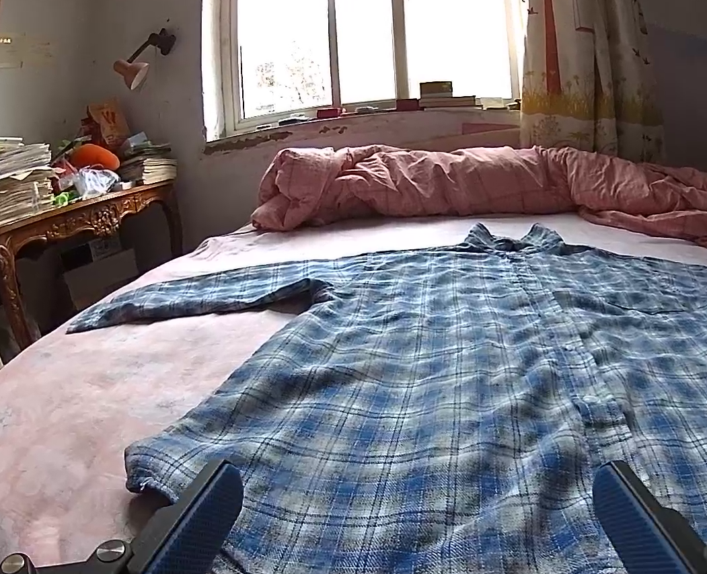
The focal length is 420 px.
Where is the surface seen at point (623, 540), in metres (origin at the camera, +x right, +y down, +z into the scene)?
(0.065, 0.061, 0.070)

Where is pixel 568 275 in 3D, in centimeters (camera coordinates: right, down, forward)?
(33.4, -2.6, 58.6)

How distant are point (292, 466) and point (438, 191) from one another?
1020 mm

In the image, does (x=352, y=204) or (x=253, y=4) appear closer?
(x=352, y=204)

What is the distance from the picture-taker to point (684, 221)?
0.765 metres

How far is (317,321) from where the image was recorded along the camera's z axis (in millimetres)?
459

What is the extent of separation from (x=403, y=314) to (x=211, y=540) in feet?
1.331

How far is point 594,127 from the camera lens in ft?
3.858

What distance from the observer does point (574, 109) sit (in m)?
1.169

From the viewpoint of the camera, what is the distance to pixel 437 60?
1498 mm

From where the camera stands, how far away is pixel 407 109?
1429 mm

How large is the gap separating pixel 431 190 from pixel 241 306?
0.760 m

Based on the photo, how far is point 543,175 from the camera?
1.130 meters

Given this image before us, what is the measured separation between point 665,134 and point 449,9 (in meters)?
1.023

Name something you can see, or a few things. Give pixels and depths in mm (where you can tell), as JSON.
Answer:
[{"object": "pink-sheeted bed", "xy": [48, 432]}, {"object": "rolled pink duvet", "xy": [485, 183], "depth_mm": 1129}, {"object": "carved wooden side table", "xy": [81, 224], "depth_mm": 1093}]

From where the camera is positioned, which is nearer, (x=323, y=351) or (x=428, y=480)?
(x=428, y=480)

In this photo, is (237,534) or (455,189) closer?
(237,534)

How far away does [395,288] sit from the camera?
579 millimetres
